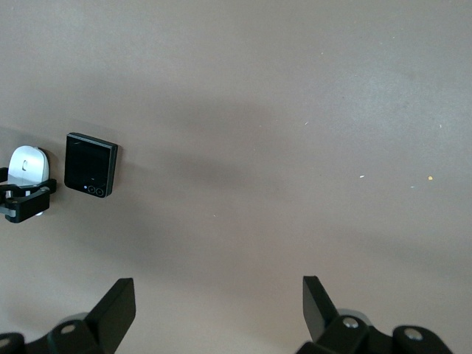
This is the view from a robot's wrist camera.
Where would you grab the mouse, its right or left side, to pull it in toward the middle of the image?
right
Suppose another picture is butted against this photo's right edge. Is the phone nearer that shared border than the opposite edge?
no
